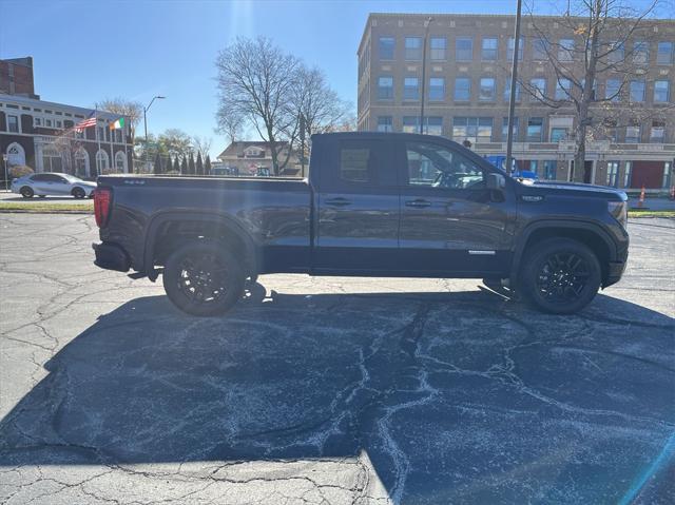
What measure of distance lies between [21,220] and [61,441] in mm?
14699

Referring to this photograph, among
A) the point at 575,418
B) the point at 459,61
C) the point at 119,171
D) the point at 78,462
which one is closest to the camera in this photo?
the point at 78,462

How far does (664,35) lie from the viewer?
141ft

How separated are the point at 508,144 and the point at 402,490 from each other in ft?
54.7

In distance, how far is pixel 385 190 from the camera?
17.2 ft

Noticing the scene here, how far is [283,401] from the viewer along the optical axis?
3.54 metres

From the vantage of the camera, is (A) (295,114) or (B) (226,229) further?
(A) (295,114)

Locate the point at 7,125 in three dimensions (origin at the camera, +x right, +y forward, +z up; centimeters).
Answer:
(-3122, 4469, 1199)

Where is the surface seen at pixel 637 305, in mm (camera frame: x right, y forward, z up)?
(3938, 6191, -692)

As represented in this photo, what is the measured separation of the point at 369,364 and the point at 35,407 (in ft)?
8.54

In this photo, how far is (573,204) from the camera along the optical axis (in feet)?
17.5

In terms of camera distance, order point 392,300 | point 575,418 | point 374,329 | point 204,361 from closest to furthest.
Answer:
point 575,418 < point 204,361 < point 374,329 < point 392,300

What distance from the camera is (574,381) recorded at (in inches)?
154

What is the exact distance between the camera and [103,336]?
15.9ft

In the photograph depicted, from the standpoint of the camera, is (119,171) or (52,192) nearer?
(52,192)

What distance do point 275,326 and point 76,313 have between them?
2.44 m

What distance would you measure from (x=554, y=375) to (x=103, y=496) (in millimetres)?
3438

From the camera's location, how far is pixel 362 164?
5324mm

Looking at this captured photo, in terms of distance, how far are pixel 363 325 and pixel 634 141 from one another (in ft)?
175

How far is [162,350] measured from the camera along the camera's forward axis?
177 inches

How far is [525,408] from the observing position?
3445 mm

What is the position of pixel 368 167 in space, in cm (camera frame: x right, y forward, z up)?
(35, 532, 96)

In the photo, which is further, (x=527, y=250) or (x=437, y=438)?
(x=527, y=250)
